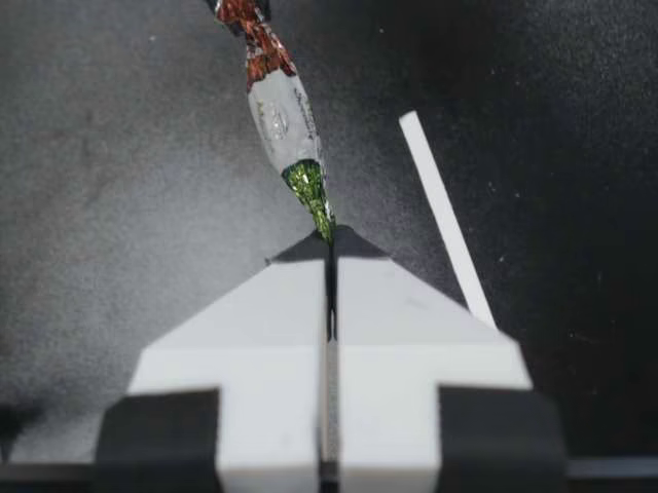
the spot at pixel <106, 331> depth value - 15 inches
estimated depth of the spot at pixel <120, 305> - 15 inches
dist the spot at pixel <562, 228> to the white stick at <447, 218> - 2 inches
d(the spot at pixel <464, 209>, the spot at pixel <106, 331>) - 9 inches
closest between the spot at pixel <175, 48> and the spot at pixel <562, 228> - the spot at pixel <562, 228>
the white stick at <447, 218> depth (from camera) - 12 inches
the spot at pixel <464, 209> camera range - 12 inches
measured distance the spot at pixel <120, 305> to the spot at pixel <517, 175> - 9 inches
